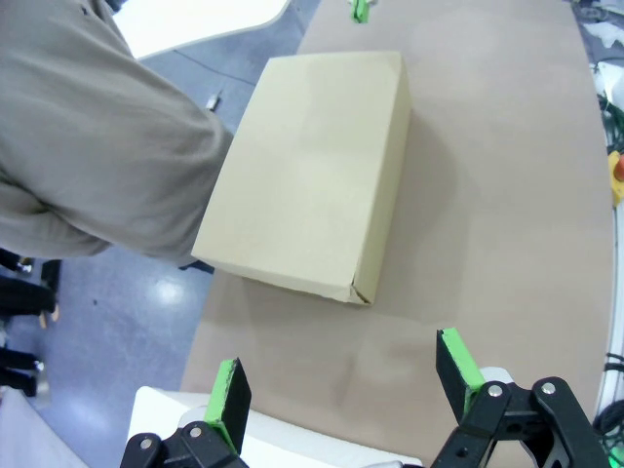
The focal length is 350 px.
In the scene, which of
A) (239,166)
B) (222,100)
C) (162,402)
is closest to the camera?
(162,402)

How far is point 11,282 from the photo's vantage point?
1851 millimetres

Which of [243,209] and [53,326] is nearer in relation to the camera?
[243,209]

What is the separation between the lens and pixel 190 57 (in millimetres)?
2340

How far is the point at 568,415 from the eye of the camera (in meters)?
0.070

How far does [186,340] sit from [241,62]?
1741mm

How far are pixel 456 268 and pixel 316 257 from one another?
0.651 ft

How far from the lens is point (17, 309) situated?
6.118 feet

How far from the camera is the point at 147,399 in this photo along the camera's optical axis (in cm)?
36.3

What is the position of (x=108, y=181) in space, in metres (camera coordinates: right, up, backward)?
(-0.335, 0.095, -0.512)

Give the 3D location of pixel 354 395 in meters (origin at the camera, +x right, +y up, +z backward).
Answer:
(0.055, -0.204, -0.433)

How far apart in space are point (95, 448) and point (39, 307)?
1.102 meters

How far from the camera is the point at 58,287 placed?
7.282 ft

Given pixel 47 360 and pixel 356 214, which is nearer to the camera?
pixel 356 214

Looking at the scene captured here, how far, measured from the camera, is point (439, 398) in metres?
0.397

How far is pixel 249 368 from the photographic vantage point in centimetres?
49.1

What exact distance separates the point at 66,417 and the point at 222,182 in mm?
2481

